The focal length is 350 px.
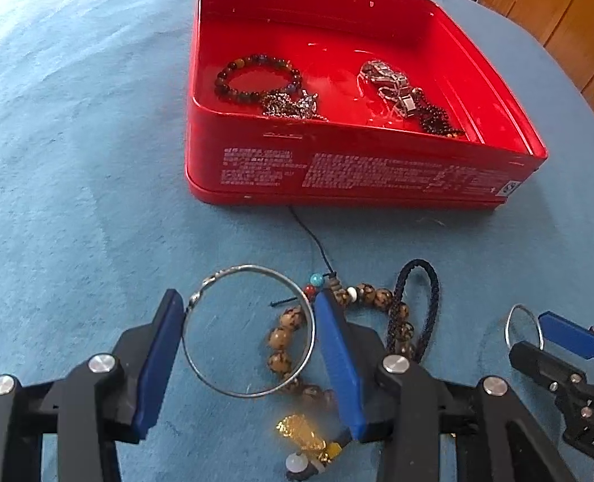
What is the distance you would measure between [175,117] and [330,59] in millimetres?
164

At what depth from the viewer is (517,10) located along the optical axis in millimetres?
1464

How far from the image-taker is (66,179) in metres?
0.172

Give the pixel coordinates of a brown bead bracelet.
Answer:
(287, 340)

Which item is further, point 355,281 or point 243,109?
point 243,109

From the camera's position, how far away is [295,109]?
0.240 meters

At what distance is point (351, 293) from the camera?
182mm

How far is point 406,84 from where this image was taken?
27.3 cm

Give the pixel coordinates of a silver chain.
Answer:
(292,106)

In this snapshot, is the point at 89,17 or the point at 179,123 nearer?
the point at 179,123

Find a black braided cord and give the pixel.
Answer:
(417, 302)

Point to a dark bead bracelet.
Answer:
(256, 78)

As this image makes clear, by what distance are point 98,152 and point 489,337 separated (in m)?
0.281

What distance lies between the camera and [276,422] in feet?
0.496

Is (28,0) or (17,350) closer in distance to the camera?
(17,350)

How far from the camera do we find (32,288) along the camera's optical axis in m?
0.140

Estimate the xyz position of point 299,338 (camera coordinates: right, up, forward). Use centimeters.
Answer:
(0.2, -4.9, 17.1)

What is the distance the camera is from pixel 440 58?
31.7 cm

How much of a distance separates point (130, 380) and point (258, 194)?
0.133 metres

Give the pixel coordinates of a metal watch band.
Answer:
(386, 80)

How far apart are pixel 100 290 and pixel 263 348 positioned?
0.283ft

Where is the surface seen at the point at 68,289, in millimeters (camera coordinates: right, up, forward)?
(-114, -27, 147)

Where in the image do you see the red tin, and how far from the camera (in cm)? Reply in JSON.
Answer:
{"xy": [361, 177], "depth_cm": 19.0}
